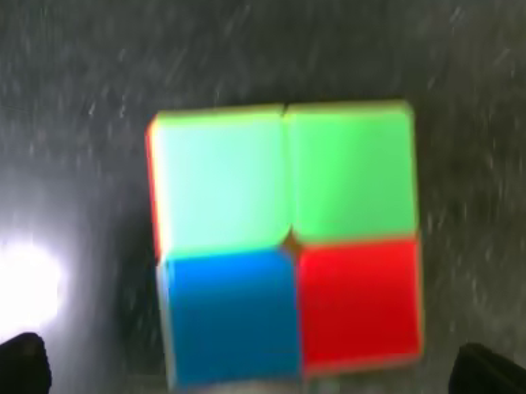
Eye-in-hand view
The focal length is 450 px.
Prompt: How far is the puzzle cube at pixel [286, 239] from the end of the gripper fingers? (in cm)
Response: 3.1 centimetres

